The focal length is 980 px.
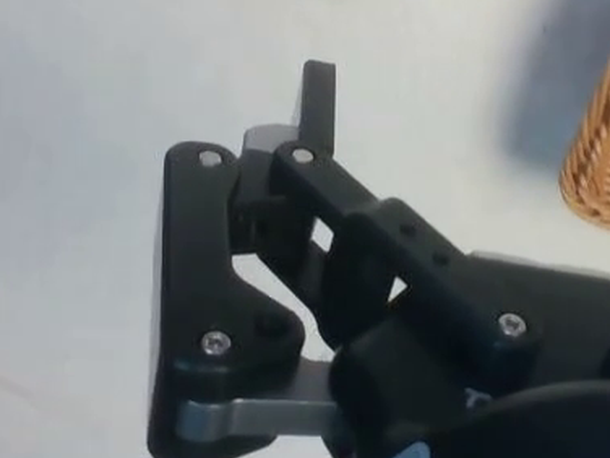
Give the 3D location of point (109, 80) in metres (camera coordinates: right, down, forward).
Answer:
(-0.095, -0.072, 0.495)

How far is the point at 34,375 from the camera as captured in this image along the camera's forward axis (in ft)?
2.053

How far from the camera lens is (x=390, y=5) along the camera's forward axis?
47.1 centimetres

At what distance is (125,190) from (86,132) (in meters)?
0.040

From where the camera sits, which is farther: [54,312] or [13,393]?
[13,393]

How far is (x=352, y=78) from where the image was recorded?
495mm

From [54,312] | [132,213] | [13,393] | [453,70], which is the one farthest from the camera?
[13,393]

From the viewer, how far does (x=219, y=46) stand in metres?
0.484

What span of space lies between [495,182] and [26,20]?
25.1 centimetres

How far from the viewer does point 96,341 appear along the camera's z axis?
60.7cm

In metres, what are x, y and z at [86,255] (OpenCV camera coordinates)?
(-0.122, 0.015, 0.565)

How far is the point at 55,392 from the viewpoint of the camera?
2.083 ft

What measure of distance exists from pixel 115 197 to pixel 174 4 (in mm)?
119

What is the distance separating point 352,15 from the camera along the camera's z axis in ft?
1.554

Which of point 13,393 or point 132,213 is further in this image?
point 13,393

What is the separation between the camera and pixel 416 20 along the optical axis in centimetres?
47.5

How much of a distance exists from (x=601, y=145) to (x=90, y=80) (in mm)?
247

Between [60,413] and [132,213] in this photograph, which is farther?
[60,413]

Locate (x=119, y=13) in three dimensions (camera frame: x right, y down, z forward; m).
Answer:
(-0.086, -0.100, 0.473)

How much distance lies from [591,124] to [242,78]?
0.171 m

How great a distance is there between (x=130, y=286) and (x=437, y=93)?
0.212 m

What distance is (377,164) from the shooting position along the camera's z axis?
1.728 ft

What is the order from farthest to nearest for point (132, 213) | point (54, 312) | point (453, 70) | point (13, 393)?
point (13, 393), point (54, 312), point (132, 213), point (453, 70)
